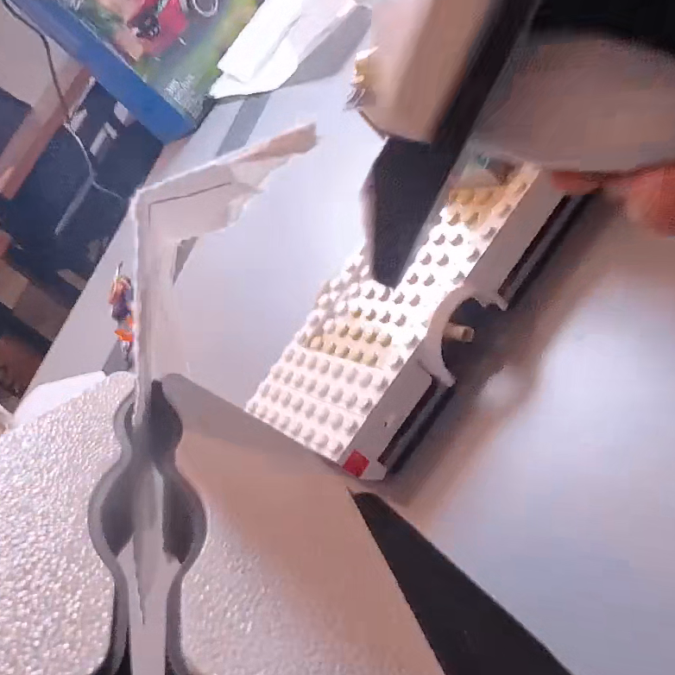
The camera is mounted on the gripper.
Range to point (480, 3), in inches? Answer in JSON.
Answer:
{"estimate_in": 3.9}
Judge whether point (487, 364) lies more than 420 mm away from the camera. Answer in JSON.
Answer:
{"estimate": false}
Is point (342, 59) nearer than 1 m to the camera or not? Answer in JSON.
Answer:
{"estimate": true}
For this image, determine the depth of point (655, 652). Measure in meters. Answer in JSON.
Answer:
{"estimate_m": 0.157}
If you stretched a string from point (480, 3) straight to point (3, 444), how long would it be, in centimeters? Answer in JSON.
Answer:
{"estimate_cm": 8.5}
